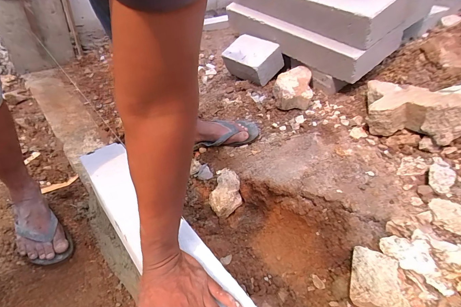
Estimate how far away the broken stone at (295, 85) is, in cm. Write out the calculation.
Opposite edges: (300, 65), (300, 110)
True span ≈ 15.5 cm
Span in the image = 110 - 65 = 45 px
Focal length ≈ 270 px
Distance = focal length · true span / span in the image = 270 · 15.5 / 45 = 93.0 cm
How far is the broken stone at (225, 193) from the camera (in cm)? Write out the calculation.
Opposite edges: (225, 168), (225, 217)
True span ≈ 14.1 cm
Span in the image = 217 - 168 = 49 px
Distance = focal length · true span / span in the image = 270 · 14.1 / 49 = 77.7 cm
